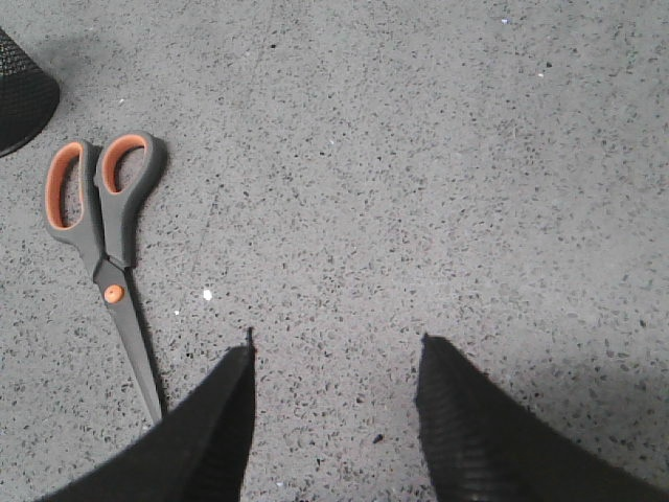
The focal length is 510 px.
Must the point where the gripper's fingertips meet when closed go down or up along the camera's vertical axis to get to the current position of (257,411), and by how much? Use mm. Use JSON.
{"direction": "down", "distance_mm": 46}

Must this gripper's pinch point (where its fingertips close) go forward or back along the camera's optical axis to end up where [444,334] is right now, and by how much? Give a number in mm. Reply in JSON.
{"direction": "forward", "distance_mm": 113}

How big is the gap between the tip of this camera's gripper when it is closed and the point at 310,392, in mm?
121

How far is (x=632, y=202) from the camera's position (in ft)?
0.788

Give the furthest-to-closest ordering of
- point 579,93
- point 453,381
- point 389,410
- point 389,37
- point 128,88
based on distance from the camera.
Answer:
point 128,88 → point 389,37 → point 579,93 → point 389,410 → point 453,381

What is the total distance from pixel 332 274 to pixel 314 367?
47mm

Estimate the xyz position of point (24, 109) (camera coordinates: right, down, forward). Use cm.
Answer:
(-21.7, -9.0, 35.7)

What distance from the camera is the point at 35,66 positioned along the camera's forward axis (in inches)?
14.15

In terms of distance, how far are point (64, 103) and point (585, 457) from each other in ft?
1.316

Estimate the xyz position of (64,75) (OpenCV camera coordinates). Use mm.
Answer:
(-205, -123, 387)

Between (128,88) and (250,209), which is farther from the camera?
(128,88)

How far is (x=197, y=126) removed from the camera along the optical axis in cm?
33.0

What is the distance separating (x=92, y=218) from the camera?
29.8 centimetres

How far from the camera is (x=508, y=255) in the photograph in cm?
24.1

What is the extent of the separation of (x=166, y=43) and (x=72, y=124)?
0.089 meters

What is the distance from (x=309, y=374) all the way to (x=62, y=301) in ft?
0.502

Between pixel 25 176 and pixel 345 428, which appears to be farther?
pixel 25 176

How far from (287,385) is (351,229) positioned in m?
0.084

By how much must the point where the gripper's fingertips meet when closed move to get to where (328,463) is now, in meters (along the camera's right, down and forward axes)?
(-0.005, 0.062, 0.099)

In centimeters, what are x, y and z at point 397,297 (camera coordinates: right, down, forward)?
(2.8, 2.7, 24.4)

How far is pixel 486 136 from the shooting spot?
0.276m

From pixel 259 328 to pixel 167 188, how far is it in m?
0.114

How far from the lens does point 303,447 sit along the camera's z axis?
0.222 m

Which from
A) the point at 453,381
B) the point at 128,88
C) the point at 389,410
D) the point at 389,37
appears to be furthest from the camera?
the point at 128,88

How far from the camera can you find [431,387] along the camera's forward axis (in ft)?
0.339

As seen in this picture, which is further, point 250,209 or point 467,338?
point 250,209

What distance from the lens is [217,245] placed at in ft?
0.925
